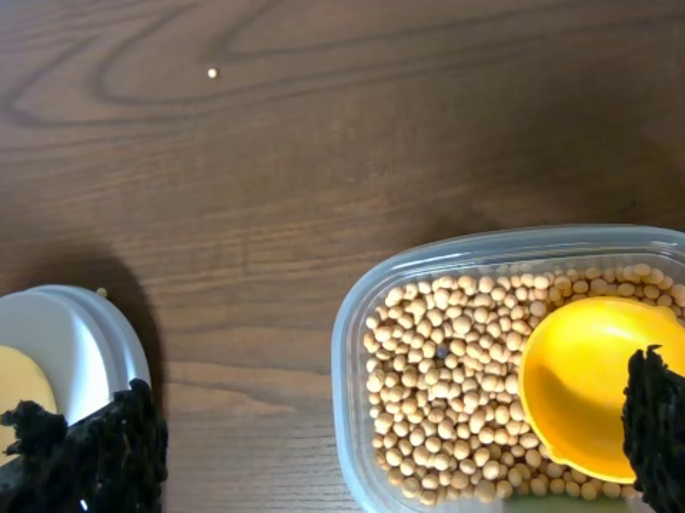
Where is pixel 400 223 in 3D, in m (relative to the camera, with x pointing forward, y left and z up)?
(0.267, -0.034, 0.019)

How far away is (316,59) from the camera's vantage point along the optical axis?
302 millimetres

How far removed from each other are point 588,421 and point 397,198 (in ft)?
0.498

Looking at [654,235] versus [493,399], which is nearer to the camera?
[654,235]

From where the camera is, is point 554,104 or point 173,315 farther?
point 173,315

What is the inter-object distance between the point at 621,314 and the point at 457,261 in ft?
0.212

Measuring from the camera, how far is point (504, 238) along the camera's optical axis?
179mm

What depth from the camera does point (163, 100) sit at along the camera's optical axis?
0.340 metres

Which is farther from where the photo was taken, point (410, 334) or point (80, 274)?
point (80, 274)

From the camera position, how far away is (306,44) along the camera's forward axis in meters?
0.306

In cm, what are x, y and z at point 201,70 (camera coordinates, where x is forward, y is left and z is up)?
(33.2, 9.8, 13.1)

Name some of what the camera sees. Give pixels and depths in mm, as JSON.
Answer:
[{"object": "beans", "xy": [441, 374], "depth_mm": 196}]

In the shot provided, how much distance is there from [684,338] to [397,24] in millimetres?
235

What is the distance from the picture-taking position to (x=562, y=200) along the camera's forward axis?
237 mm

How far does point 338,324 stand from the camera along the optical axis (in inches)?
7.63

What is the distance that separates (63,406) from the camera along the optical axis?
11.00 inches

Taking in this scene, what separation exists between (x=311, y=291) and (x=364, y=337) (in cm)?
8.6

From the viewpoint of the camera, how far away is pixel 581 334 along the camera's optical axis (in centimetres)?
17.3
